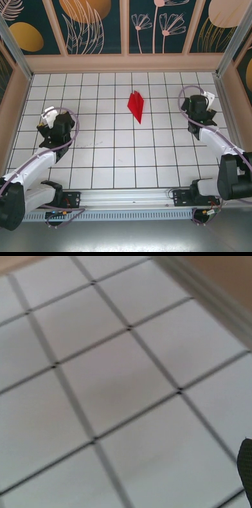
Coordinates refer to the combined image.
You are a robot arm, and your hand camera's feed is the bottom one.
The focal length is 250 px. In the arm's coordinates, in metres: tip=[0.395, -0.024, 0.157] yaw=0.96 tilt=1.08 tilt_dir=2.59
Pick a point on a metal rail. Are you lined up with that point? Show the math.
Metal rail: at (227, 319)
Where the gripper would land if it went straight down: (135, 501)
Offset right in the picture ≈ 0.123 m
Offset up in the picture ≈ 0.192 m
Picture right, in the arm's axes = (cos(yaw), sin(yaw)) = (cos(0.96), sin(0.96)) = (0.574, 0.819)
Picture up, in the arm's axes = (-sin(yaw), cos(yaw)) = (-0.819, 0.574)
Move = offset right · picture right + offset up · picture up = 0.123 · (0.574, 0.819) + 0.192 · (-0.819, 0.574) = (-0.087, 0.211) m
New position = tip + move = (0.395, -0.024) + (-0.087, 0.211) = (0.308, 0.187) m
Distance to move = √((-0.087)² + 0.211²) = 0.228 m
Lined up (within 0.02 m)? 0.228 ≥ 0.02, so no
